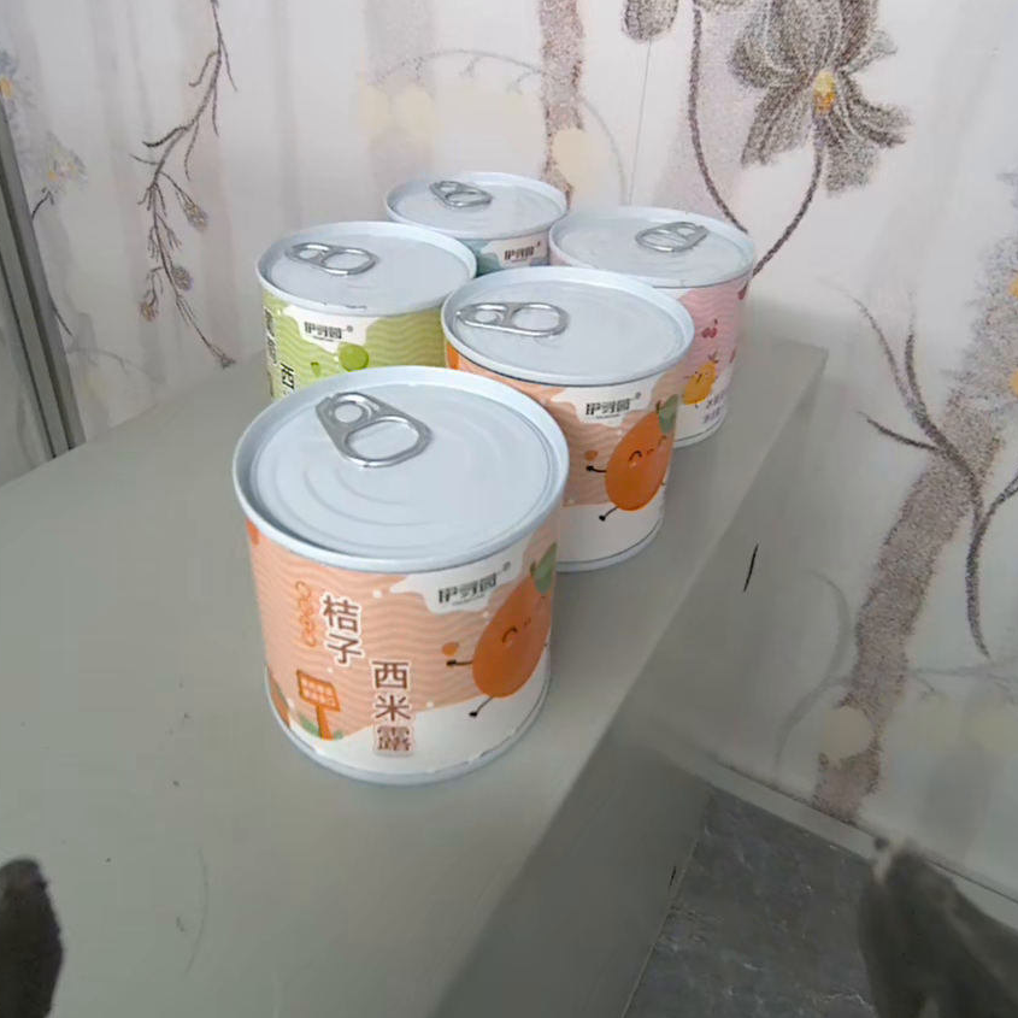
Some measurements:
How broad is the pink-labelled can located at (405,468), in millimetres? Maybe 64 mm.
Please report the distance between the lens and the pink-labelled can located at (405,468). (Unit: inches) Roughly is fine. It's about 7 in away.
